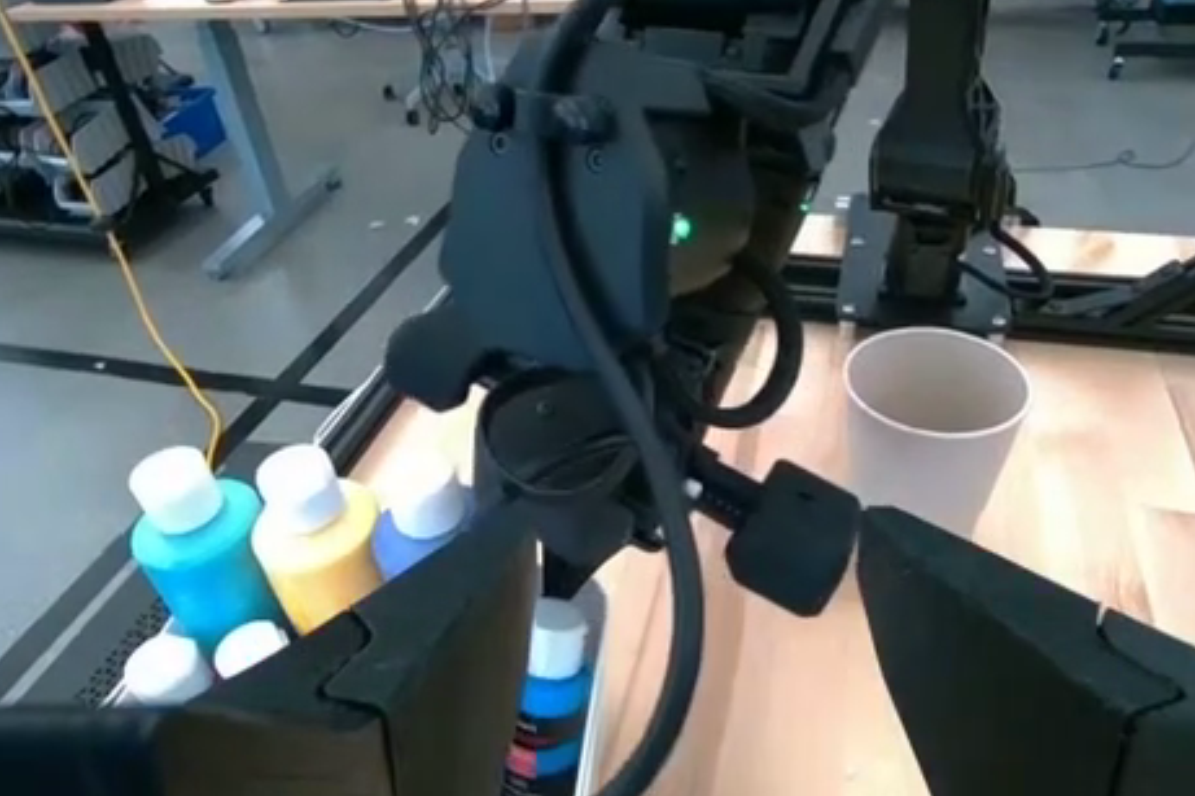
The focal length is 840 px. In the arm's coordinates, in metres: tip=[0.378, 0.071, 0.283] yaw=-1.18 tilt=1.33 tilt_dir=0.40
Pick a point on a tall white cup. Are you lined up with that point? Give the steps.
Tall white cup: at (939, 387)
Spot straight below the gripper: below the picture
Offset right in the picture ≈ 0.140 m
Offset up in the picture ≈ 0.281 m
Picture right, in the arm's axes = (cos(yaw), sin(yaw)) = (cos(-1.18), sin(-1.18)) = (0.381, -0.925)
Picture up, in the arm's axes = (-sin(yaw), cos(yaw)) = (0.925, 0.381)
Move = offset right × picture right + offset up × picture up = 0.140 × (0.381, -0.925) + 0.281 × (0.925, 0.381) = (0.313, -0.022) m
Goal = tip + move = (0.378, 0.071) + (0.313, -0.022) = (0.691, 0.049) m
Length of the move = √(0.313² + (-0.022)²) = 0.314 m
Lined up (within 0.02 m)? 0.314 ≥ 0.02, so no
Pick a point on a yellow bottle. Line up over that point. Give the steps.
Yellow bottle: at (312, 535)
Spot straight below the gripper: below the picture
Offset right in the picture ≈ -0.138 m
Offset up in the picture ≈ 0.154 m
Picture right, in the arm's axes = (cos(yaw), sin(yaw)) = (cos(-1.18), sin(-1.18)) = (0.381, -0.925)
Picture up, in the arm's axes = (-sin(yaw), cos(yaw)) = (0.925, 0.381)
Move = offset right × picture right + offset up × picture up = -0.138 × (0.381, -0.925) + 0.154 × (0.925, 0.381) = (0.090, 0.186) m
Goal = tip + move = (0.378, 0.071) + (0.090, 0.186) = (0.468, 0.257) m
Length of the move = √(0.090² + 0.186²) = 0.207 m
Lined up already (within 0.02 m)? 0.207 ≥ 0.02, so no
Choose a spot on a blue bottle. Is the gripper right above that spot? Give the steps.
Blue bottle: at (190, 538)
Spot straight below the gripper: below the picture
Offset right in the picture ≈ -0.185 m
Offset up in the picture ≈ 0.156 m
Picture right, in the arm's axes = (cos(yaw), sin(yaw)) = (cos(-1.18), sin(-1.18)) = (0.381, -0.925)
Picture up, in the arm's axes = (-sin(yaw), cos(yaw)) = (0.925, 0.381)
Move = offset right × picture right + offset up × picture up = -0.185 × (0.381, -0.925) + 0.156 × (0.925, 0.381) = (0.074, 0.231) m
Goal = tip + move = (0.378, 0.071) + (0.074, 0.231) = (0.452, 0.302) m
Length of the move = √(0.074² + 0.231²) = 0.243 m
Lined up (within 0.02 m)? 0.243 ≥ 0.02, so no
